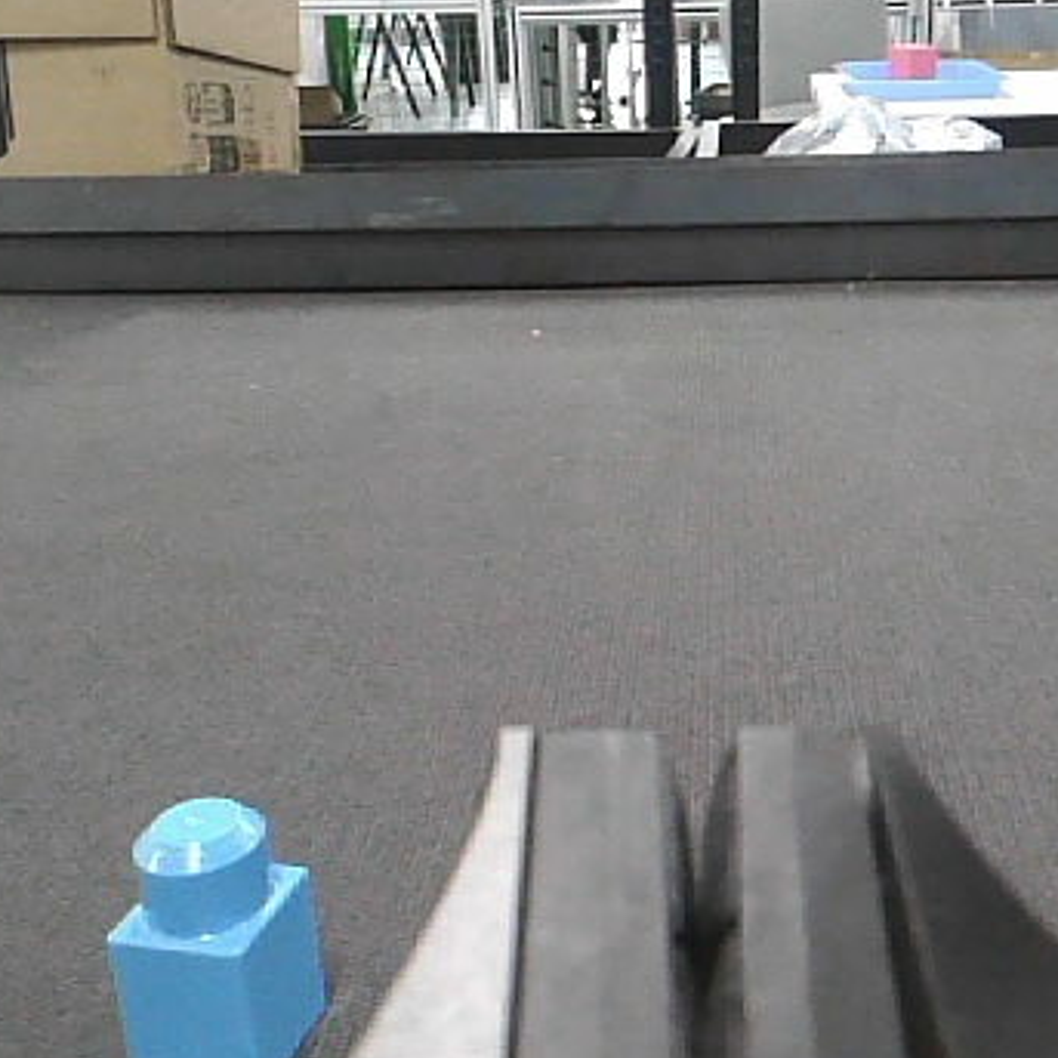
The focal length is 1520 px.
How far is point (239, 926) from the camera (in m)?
0.328
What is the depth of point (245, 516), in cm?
65.7
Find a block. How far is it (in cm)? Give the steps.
Pixel: (217, 957)
Endpoints: (113, 962), (318, 938)
Size in pixels = sqrt((318 - 113)^2 + (962 - 938)^2) = 206 px
Real size: about 4.6 cm
Depth = focal length * real size / size in pixels = 1520 * 4.6 / 206 = 33.9 cm
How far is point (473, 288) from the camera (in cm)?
101.9
